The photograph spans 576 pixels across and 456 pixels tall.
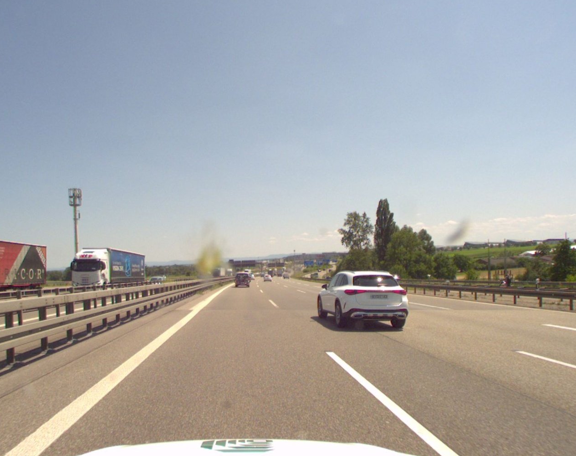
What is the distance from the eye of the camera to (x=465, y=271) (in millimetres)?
69730

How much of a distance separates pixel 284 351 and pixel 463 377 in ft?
10.7

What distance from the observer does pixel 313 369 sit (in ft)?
22.9

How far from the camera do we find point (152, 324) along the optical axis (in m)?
13.1

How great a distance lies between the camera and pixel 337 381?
6140mm

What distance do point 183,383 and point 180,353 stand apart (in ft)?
7.43

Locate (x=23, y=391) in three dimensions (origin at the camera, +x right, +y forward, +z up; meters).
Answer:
(-3.48, 5.22, -2.11)

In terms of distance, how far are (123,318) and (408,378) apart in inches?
437

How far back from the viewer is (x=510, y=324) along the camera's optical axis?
1410cm

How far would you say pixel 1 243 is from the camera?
2766 cm

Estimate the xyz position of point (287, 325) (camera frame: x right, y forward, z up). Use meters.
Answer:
(-0.09, 12.91, -2.86)

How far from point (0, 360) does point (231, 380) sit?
4.65m

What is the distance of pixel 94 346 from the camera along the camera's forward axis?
29.1ft

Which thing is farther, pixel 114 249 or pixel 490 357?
pixel 114 249

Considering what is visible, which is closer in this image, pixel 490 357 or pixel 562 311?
pixel 490 357

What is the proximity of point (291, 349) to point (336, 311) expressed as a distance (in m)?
4.70

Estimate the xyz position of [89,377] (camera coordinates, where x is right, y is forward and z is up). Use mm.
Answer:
(-2976, 6088, -2194)

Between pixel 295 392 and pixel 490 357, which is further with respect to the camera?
pixel 490 357

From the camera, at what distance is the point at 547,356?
8575 mm

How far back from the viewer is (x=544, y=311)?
1945 centimetres

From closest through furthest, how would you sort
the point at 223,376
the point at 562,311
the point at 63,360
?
the point at 223,376
the point at 63,360
the point at 562,311

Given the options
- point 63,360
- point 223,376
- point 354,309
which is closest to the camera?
point 223,376

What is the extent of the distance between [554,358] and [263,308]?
12446mm
